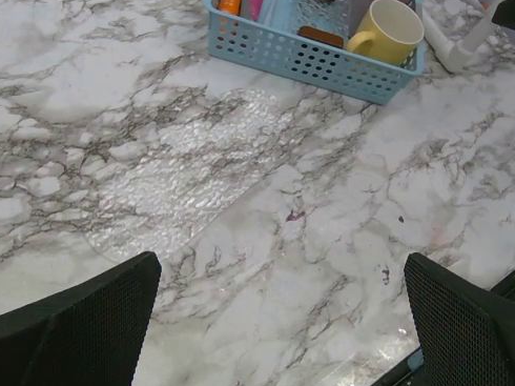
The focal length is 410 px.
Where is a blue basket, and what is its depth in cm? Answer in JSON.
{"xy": [241, 41], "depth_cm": 52.7}
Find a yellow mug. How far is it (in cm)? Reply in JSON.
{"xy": [391, 31], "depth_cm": 55.8}
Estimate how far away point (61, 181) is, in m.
0.44
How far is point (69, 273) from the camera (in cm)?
40.8
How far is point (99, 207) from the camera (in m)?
0.44
